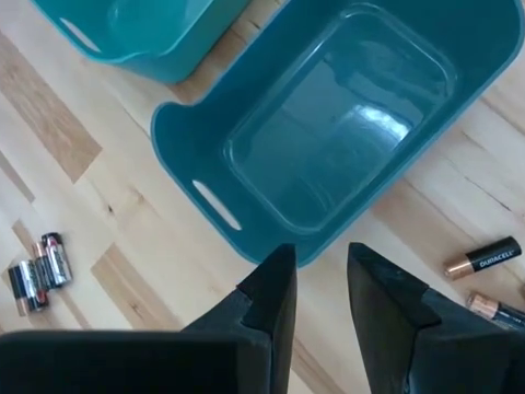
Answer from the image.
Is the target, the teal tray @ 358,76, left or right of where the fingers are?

Right, I think.

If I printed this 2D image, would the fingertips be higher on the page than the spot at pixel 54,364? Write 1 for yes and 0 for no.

1.

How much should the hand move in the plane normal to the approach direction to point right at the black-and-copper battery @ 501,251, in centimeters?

The gripper should go 13 centimeters to the right and 6 centimeters down.

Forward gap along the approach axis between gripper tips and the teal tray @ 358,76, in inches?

8 inches forward.

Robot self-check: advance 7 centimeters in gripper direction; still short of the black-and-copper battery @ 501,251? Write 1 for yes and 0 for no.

1

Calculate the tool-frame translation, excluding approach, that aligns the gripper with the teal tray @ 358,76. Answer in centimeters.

The in-plane displacement from the gripper axis to the teal tray @ 358,76 amounts to 5 centimeters to the right and 5 centimeters up.

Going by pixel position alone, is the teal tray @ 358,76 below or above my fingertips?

In the image, the teal tray @ 358,76 is above the fingertips.

